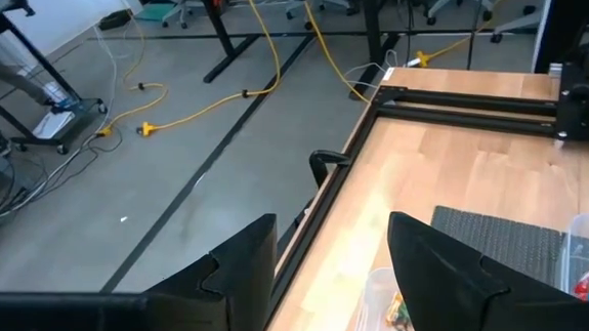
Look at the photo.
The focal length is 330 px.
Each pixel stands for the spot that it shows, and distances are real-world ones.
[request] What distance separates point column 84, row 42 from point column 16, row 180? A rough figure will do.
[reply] Roughly 2.4 metres.
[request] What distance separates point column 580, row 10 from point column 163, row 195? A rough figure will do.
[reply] Roughly 1.9 metres.
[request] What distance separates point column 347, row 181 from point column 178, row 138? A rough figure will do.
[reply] Roughly 1.9 metres.
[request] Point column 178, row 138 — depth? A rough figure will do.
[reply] Roughly 2.2 metres.
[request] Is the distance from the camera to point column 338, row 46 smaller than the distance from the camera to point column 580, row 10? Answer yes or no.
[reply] No.
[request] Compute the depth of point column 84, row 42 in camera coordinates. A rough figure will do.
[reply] Roughly 4.1 metres.
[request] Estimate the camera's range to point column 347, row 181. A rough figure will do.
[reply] Roughly 0.6 metres.
